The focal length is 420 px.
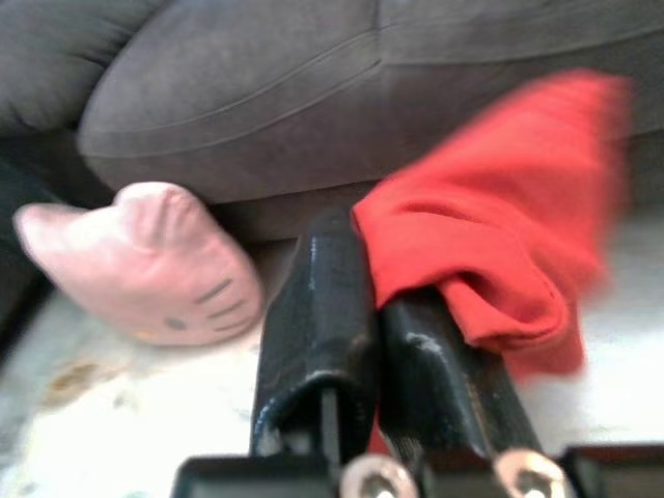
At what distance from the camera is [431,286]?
62mm

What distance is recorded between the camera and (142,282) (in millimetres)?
686

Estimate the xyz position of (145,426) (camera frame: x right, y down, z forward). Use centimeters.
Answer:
(-35.0, 35.0, 80.4)

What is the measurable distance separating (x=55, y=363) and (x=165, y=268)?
617 mm

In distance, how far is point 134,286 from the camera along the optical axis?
69.5 cm

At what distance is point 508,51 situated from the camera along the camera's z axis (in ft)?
1.269

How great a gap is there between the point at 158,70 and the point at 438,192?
24.04 inches

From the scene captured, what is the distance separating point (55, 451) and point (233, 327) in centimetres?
48.6

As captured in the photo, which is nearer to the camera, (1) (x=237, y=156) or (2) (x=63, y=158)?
(1) (x=237, y=156)

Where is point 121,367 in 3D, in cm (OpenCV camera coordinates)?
(-45.7, 27.3, 92.9)

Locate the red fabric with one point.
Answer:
(499, 239)

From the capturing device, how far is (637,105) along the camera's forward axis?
396 mm

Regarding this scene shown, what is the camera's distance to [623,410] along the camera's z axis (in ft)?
1.568

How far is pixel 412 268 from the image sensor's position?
0.205 ft

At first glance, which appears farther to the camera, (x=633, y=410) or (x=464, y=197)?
(x=633, y=410)

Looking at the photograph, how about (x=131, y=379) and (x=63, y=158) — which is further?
(x=131, y=379)

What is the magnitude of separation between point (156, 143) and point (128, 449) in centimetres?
57.5

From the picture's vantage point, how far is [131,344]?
37.69 inches
